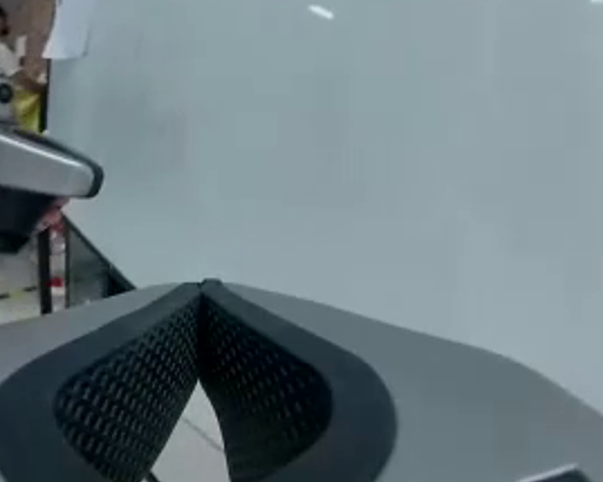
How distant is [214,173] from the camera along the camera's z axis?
1.215 feet

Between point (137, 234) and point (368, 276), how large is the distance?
367 millimetres

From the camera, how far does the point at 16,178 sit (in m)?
0.16

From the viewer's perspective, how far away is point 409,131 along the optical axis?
0.25m

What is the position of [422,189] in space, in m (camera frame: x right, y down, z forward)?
(0.089, -0.034, 0.254)

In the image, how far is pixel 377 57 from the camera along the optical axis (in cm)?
24.0

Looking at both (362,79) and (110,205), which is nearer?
(362,79)

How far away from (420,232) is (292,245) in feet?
0.39

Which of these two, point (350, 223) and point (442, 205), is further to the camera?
point (350, 223)

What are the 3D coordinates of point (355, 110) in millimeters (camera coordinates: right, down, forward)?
(46, -100, 264)

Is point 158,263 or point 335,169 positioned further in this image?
point 158,263

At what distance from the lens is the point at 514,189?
0.22m

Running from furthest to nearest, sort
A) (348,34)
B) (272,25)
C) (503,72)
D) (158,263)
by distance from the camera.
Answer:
(158,263)
(272,25)
(348,34)
(503,72)

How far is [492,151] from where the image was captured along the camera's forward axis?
8.70 inches

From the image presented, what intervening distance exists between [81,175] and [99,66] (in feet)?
1.57

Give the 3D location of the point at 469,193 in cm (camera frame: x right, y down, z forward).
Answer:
(11.6, -2.6, 23.7)

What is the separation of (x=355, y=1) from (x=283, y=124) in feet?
0.42

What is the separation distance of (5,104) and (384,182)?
306 millimetres

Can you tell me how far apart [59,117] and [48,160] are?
707 mm

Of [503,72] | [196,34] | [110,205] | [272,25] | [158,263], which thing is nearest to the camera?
[503,72]

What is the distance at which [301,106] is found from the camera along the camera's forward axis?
0.946ft

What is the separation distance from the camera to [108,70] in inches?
18.67

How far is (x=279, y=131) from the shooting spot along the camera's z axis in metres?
0.31
